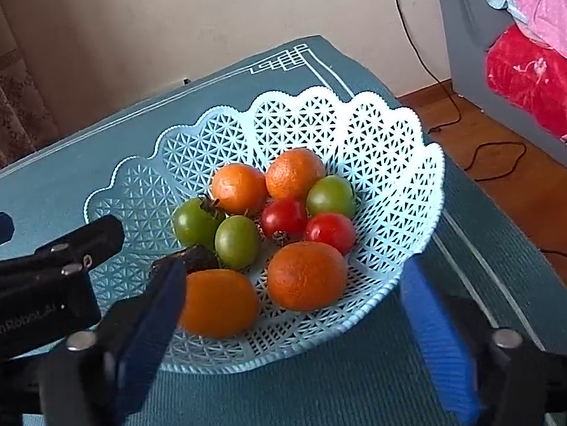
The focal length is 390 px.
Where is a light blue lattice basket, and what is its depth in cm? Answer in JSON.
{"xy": [369, 143], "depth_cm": 25.2}
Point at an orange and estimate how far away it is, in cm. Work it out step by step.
Pixel: (306, 274)
Endpoints: (267, 274), (346, 279)
Span in pixels = sqrt((346 - 267)^2 + (279 - 274)^2) = 79 px
True span: about 3.8 cm
Distance from the camera = focal length * true span / span in pixels = 390 * 3.8 / 79 = 18.8 cm
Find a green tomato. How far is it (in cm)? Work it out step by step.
Pixel: (331, 194)
Endpoints: (306, 196), (353, 196)
Span in pixels = 353 - 306 = 47 px
True span: about 2.8 cm
Distance from the camera = focal length * true span / span in pixels = 390 * 2.8 / 47 = 23.2 cm
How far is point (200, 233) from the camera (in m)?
0.232
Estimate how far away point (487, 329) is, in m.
0.077
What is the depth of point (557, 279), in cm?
16.2
